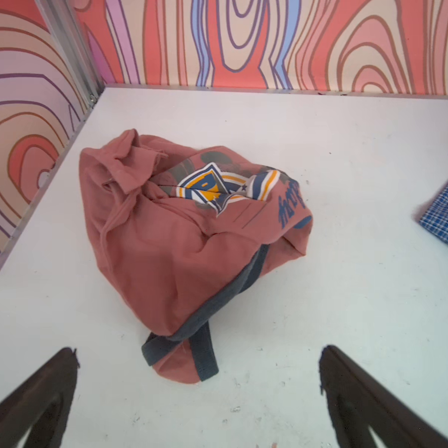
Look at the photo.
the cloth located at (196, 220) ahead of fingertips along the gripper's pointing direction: 5.5 inches
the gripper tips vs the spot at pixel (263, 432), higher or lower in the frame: higher
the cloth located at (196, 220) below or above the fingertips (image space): above
